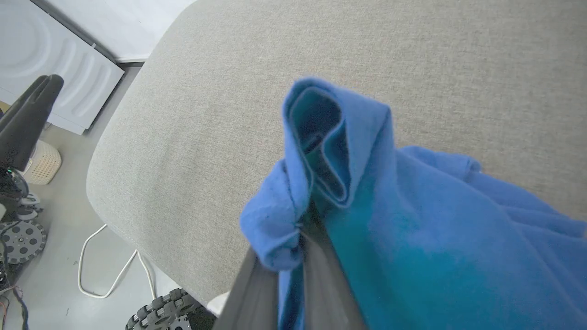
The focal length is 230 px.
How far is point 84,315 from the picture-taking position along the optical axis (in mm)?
789

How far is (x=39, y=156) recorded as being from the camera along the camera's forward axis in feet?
4.196

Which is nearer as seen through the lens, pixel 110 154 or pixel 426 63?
pixel 426 63

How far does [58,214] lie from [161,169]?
54.62 inches

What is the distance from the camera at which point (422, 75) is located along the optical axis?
0.187 metres

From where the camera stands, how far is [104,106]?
4.614ft

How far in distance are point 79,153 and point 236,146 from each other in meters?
1.626

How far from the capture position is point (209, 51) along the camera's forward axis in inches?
13.56

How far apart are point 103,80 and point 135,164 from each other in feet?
4.855

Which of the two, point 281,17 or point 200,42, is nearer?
point 281,17

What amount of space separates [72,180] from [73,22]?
0.879 m

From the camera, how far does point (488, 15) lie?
0.619 ft

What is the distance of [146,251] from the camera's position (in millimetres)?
300

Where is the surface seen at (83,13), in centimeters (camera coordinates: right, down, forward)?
(-103.3, -74.1, 105.5)

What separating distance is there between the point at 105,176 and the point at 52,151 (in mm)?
1524

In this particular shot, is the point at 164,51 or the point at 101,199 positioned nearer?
the point at 101,199

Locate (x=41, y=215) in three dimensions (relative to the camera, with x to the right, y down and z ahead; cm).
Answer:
(-145.9, 30.5, 123.9)

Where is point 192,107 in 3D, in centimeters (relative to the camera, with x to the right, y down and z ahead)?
(-13.3, -7.5, 30.1)

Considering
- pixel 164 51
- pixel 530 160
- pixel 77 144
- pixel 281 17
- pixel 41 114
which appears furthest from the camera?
pixel 77 144

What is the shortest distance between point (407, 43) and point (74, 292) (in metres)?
1.341

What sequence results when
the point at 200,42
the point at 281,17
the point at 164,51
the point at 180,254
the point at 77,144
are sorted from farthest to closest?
1. the point at 77,144
2. the point at 164,51
3. the point at 200,42
4. the point at 281,17
5. the point at 180,254

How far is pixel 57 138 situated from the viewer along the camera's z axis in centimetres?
156.2

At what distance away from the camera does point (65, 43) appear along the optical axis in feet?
3.864
